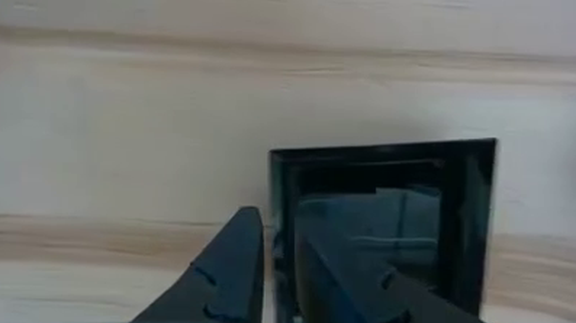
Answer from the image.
Operator: Is the small square black plate seen at (411,225) located more distant from the camera compared to pixel (315,223)?
Robot: yes
Operator: Is pixel (196,293) located more distant from the camera compared to pixel (521,147)?
Robot: no
Operator: Please tell me the depth of pixel (302,97) as seen from the camera. Tell me briefly.
Robot: Close to 13.8 cm.
Operator: The small square black plate seen at (411,225) and pixel (302,97): distance? Tell me briefly.
Robot: Somewhere around 4.8 cm.
Operator: Judge whether pixel (250,186) lies more than 9 cm away from the camera.
Robot: yes
